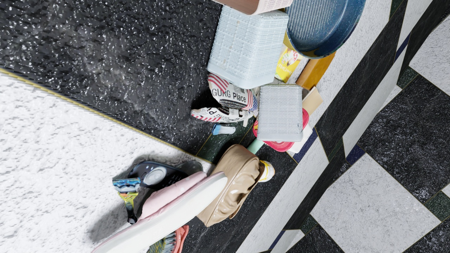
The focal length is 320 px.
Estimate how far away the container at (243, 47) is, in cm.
51.0
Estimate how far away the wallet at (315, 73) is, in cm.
88.2
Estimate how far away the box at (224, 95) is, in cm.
60.4
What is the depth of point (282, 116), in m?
0.631
